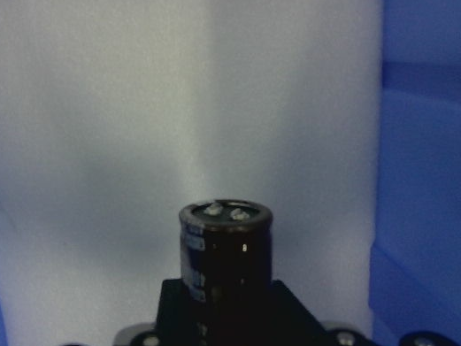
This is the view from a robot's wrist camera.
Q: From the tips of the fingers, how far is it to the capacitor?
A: 46 mm
